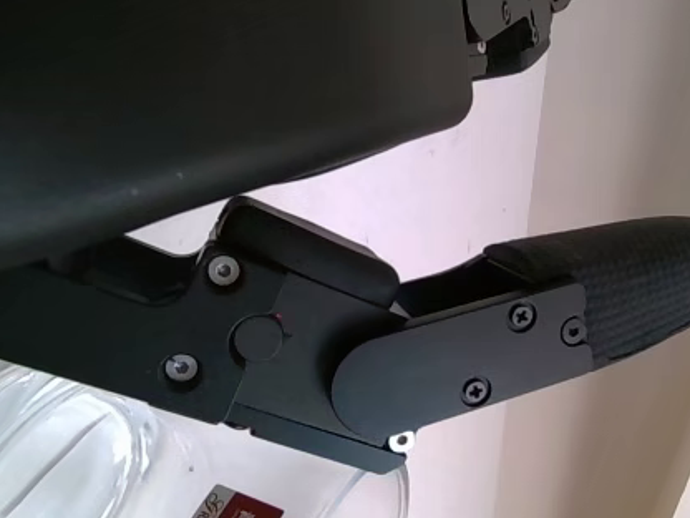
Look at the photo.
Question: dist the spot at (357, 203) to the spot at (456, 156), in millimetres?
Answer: About 117mm apart.

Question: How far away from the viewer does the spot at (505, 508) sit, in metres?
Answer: 0.874m, roughly.

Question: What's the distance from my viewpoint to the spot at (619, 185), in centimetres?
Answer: Its depth is about 55.5cm.

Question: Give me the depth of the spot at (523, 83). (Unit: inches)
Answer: About 19.0in.

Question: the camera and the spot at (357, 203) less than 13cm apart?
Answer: No

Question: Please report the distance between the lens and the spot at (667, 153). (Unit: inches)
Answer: 20.5in, roughly.

